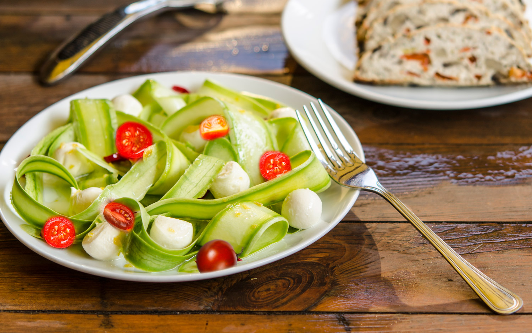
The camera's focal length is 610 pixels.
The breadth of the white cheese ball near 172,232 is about 2.4 cm.
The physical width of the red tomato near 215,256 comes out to 2.2 cm.
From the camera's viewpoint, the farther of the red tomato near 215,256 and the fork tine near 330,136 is the fork tine.
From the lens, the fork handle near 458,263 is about 35.2 cm away.
